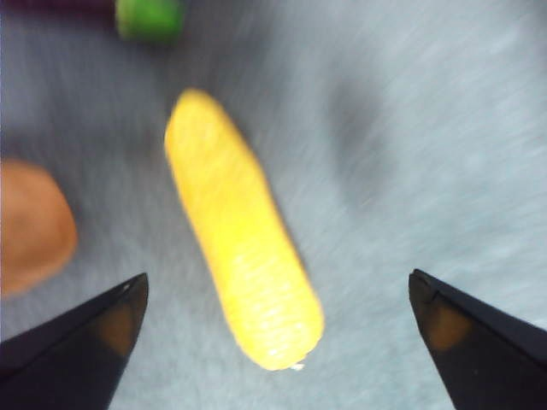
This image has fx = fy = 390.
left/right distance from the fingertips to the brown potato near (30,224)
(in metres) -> Approximately 0.09 m left.
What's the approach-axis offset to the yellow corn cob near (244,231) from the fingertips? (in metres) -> It's 0.04 m.
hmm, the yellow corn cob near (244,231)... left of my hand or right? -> Hmm, left.
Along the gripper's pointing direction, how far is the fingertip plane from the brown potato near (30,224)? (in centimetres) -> That'd be 2 cm.
